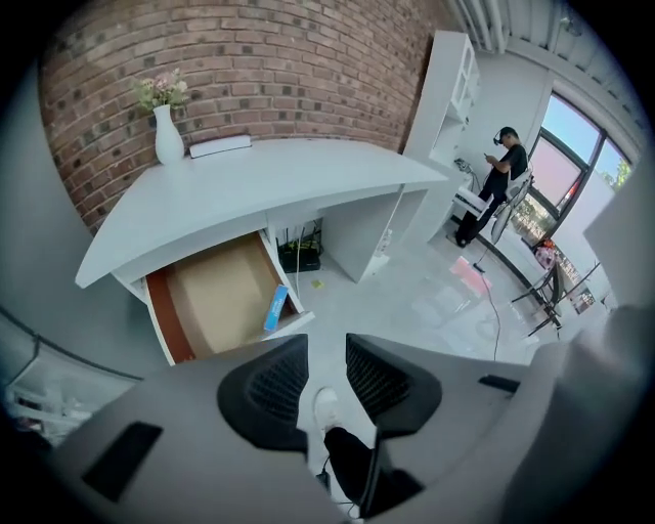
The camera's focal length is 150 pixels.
closest to cam between the point at (329,336) and the drawer at (210,298)? -> The drawer at (210,298).
What's the range from the camera to the point at (205,255)? -> Around 39.7 centimetres.
What is the depth value of the point at (410,274)? -> Around 128.2 centimetres.
Which lies at a shorter distance from the camera: the point at (255,158) or the point at (315,260)? -> The point at (255,158).
